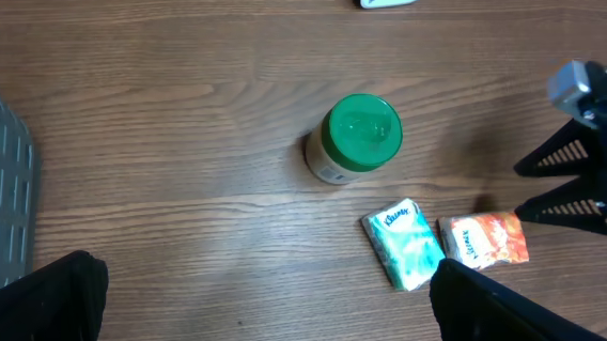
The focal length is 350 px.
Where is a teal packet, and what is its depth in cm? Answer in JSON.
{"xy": [405, 243], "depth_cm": 32.5}
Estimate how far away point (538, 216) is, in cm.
31.2
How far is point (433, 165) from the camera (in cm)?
38.3
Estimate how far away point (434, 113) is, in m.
0.40
